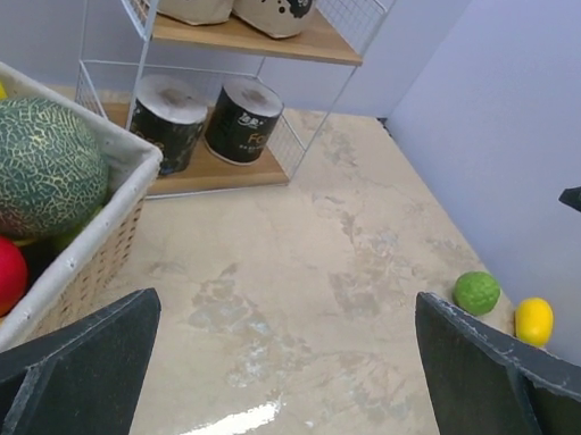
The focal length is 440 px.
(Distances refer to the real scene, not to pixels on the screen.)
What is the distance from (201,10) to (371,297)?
45.6cm

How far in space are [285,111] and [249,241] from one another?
1.266ft

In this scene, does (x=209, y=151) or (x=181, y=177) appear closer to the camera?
(x=181, y=177)

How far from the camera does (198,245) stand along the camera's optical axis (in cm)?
61.0

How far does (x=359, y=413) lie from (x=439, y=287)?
0.31 m

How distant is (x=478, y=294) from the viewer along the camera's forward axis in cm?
71.6

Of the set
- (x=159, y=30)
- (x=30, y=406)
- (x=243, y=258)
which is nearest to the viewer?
(x=30, y=406)

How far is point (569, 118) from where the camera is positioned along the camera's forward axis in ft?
2.58

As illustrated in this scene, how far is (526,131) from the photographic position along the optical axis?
84.9 cm

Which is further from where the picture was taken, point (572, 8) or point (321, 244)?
point (572, 8)

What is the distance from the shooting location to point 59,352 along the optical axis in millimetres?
91

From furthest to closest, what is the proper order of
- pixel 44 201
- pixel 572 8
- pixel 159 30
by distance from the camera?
pixel 572 8
pixel 159 30
pixel 44 201

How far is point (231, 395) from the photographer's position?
492mm

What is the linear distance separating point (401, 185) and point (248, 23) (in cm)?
52.4

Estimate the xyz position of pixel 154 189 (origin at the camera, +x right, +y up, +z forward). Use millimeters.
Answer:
(-189, 39, 626)

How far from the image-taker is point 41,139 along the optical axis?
1.145 feet

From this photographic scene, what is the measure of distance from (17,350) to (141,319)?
0.137 ft

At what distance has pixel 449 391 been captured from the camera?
4.34 inches

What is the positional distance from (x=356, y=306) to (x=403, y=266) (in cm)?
15.1

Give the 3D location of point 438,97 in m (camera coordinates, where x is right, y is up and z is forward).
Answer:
(0.342, 0.278, 1.014)

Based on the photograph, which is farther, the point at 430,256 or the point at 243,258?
the point at 430,256

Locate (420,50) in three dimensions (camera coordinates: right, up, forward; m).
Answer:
(0.293, 0.377, 0.993)

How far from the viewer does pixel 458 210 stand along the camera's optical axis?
38.61 inches
